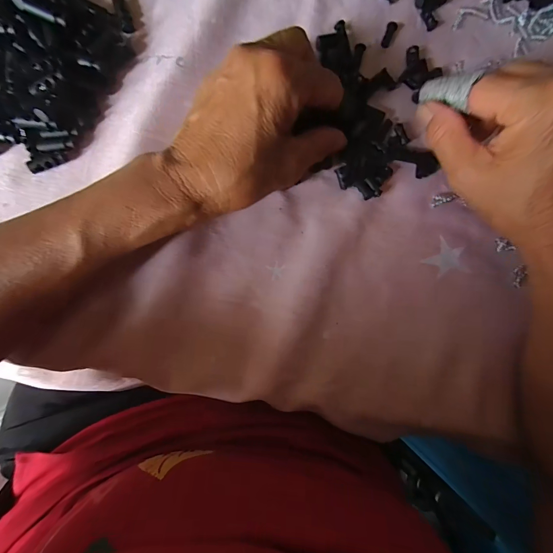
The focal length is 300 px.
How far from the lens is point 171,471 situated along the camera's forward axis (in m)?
0.173

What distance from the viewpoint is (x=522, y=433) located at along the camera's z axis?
0.239 metres

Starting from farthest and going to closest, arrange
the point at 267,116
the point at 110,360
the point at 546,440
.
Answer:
the point at 546,440 > the point at 110,360 > the point at 267,116

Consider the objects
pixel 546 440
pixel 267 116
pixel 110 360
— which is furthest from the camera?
pixel 546 440

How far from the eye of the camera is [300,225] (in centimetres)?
23.2

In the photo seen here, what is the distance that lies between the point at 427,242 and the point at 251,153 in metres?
0.158

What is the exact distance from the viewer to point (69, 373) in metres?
0.248

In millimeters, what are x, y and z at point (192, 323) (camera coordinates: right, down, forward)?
(-61, 35, 220)

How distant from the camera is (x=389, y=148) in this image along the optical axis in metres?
0.240

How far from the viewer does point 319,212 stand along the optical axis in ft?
0.767

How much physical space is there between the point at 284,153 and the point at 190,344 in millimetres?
145

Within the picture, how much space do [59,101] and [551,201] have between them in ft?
1.007

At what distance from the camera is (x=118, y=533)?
14.4 cm

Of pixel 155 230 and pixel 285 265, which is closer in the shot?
pixel 155 230

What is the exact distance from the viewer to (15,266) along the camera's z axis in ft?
0.499

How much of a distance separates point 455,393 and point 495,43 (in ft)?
0.926

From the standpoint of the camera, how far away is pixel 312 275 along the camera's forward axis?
22.8cm

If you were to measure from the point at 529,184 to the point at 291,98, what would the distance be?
142 millimetres

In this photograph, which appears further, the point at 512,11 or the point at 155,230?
the point at 512,11

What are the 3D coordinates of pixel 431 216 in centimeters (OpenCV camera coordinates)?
(12.2, -4.7, 24.3)

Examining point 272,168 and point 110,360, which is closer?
point 272,168

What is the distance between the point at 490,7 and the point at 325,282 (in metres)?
0.260

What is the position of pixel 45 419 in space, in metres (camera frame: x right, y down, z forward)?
(-0.191, 0.118, 0.246)
